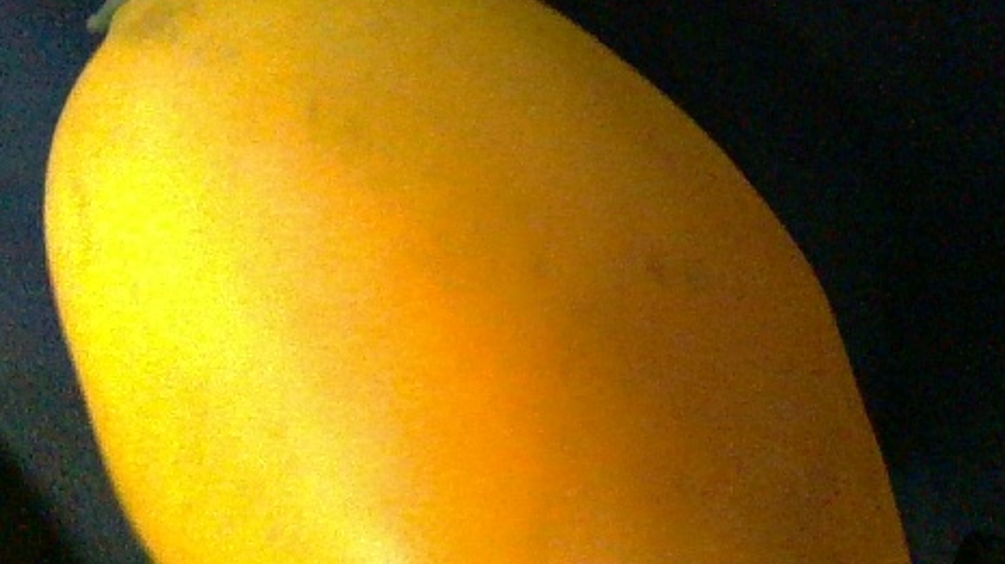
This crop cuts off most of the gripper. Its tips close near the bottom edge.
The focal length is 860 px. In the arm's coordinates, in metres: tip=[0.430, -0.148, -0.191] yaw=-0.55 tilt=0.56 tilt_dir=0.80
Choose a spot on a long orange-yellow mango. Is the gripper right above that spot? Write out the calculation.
Long orange-yellow mango: pixel (487, 437)
Going straight down, the gripper lands at: (595, 555)
Gap right in the picture ≈ -0.017 m
Gap up in the picture ≈ 0.016 m
Picture right, in the arm's axes = (cos(yaw), sin(yaw)) = (cos(-0.55), sin(-0.55)) = (0.853, -0.523)
Picture up, in the arm's axes = (-sin(yaw), cos(yaw)) = (0.523, 0.853)
Move = gap right × picture right + gap up × picture up = -0.017 × (0.853, -0.523) + 0.016 × (0.523, 0.853) = (-0.006, 0.023) m
Target = tip + move = (0.430, -0.148) + (-0.006, 0.023) = (0.424, -0.125) m
Distance to move = √((-0.006)² + 0.023²) = 0.024 m
Lined up (within 0.02 m)? 0.024 ≥ 0.02, so no
